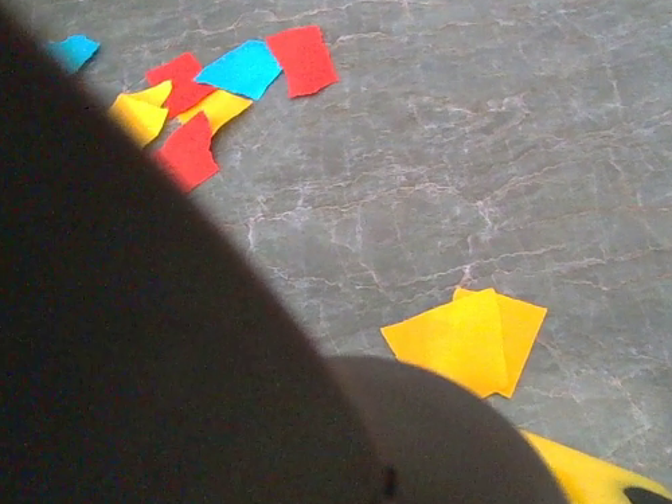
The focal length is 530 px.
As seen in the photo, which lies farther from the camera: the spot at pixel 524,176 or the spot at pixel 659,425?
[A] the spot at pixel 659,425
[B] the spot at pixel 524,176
B
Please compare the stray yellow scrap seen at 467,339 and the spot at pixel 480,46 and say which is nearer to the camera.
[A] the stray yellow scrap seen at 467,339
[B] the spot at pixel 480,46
A
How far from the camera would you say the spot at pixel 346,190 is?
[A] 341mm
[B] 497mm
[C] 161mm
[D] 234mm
A
